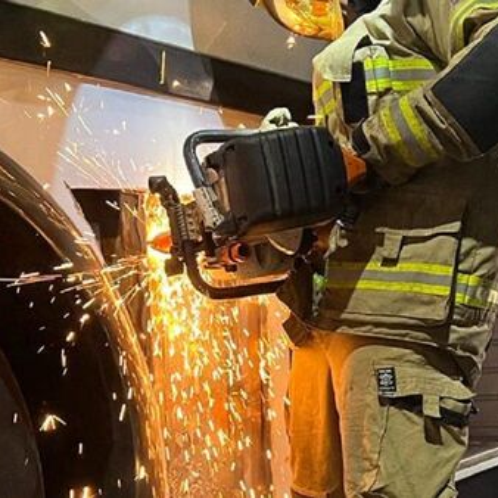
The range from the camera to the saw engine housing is 2.96m.
